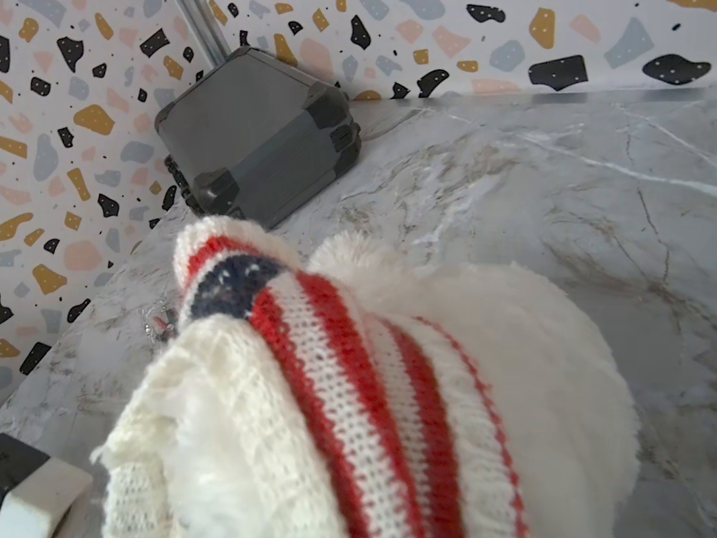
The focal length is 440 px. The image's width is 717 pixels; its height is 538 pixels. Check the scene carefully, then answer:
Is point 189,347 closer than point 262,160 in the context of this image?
Yes

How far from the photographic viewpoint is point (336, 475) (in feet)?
0.269

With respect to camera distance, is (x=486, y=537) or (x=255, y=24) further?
(x=255, y=24)

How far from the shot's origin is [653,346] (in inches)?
14.03

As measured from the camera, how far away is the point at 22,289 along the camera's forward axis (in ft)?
2.000

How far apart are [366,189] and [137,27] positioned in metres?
0.475

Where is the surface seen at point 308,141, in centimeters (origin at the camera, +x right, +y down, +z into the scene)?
(-6.5, -14.1, 54.5)

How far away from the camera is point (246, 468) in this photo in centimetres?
8.4

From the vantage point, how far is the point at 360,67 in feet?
2.309

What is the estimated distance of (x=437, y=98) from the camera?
2.167ft

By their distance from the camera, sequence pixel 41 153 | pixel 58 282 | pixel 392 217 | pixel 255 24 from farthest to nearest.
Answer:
pixel 255 24
pixel 58 282
pixel 41 153
pixel 392 217

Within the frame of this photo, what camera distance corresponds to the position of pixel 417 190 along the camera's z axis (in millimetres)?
539

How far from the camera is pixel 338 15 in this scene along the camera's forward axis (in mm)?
660

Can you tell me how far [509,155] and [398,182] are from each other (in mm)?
115

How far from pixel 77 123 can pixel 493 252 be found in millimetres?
627

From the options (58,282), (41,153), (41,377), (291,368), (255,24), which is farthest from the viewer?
(255,24)

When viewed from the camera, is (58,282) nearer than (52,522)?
No

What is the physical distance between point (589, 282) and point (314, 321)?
0.356m

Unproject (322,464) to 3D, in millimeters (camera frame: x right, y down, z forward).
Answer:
(-7, 35, 82)

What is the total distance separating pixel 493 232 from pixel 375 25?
0.344 metres

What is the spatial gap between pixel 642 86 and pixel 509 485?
554 millimetres

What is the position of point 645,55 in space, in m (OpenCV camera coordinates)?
(0.271, -0.192, 0.532)

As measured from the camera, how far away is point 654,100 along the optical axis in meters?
0.511
